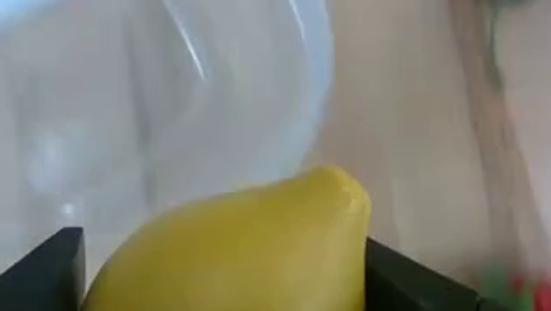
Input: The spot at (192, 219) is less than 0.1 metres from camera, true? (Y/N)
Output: Y
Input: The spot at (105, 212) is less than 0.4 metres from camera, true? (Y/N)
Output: Y
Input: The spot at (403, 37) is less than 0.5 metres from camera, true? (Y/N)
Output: Y
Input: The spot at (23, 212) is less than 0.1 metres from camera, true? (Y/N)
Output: N
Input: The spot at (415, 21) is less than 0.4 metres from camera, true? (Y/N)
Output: Y
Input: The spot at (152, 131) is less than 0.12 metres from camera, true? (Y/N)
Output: N
